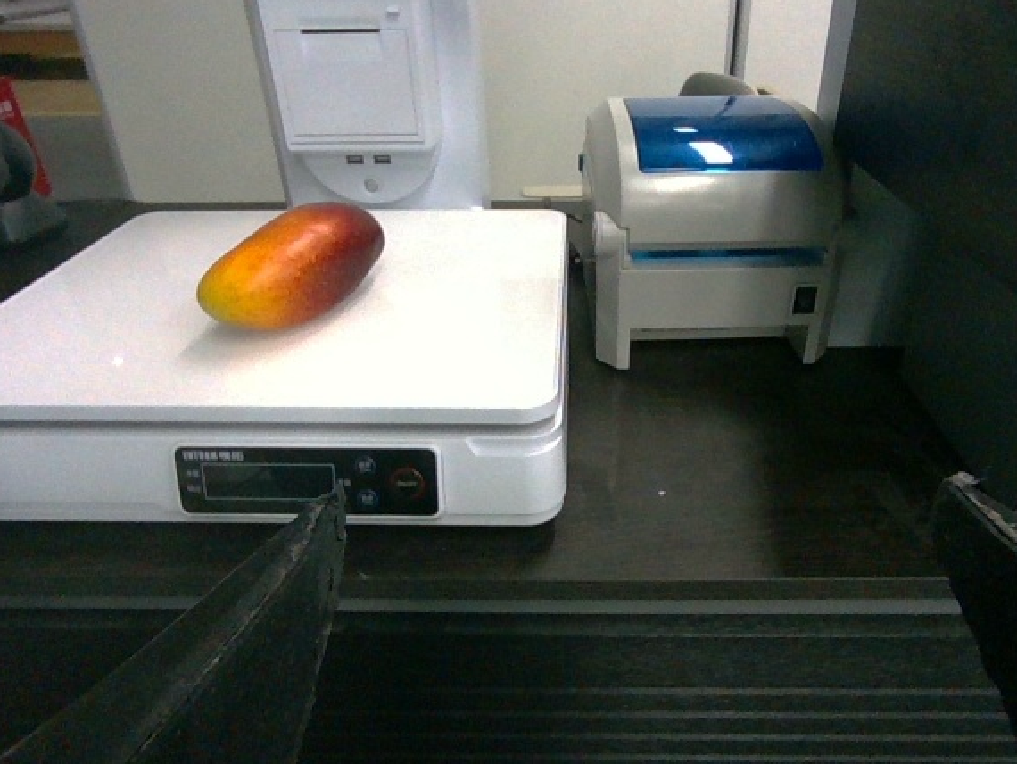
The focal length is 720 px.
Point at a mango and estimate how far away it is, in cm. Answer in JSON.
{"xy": [304, 263], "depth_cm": 39.5}
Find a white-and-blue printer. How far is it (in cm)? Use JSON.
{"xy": [712, 193], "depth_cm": 47.8}
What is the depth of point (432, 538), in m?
0.392
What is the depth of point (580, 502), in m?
0.418
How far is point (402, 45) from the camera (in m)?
0.560
